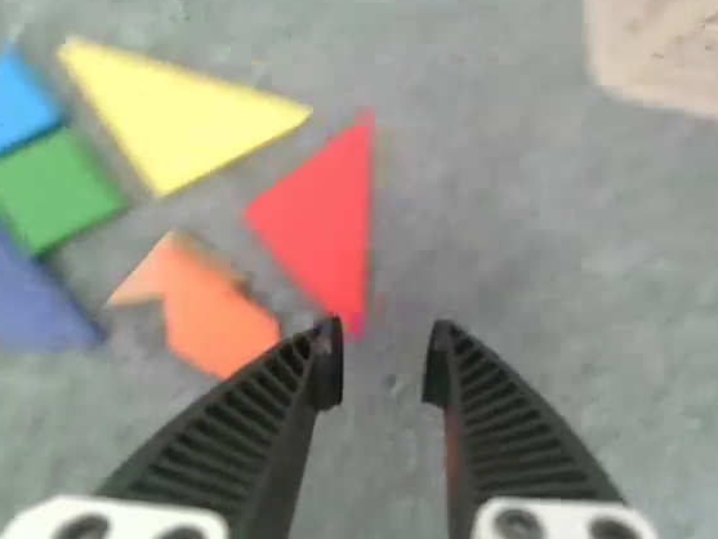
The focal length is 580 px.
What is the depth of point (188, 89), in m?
0.224
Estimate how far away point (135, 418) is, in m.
0.201
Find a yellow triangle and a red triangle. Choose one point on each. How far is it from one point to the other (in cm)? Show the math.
Yellow triangle: pixel (182, 123), depth: about 21.6 cm
Red triangle: pixel (311, 219), depth: about 23.2 cm
Offset in the image plane: about 5.8 cm
Depth offset = 23.2 - 21.6 = 1.6 cm
Straight-line distance = sqrt(offset in the image plane^2 + depth offset^2) = sqrt(5.8^2 + 1.6^2) = 6.0 cm
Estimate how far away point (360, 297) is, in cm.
23.2
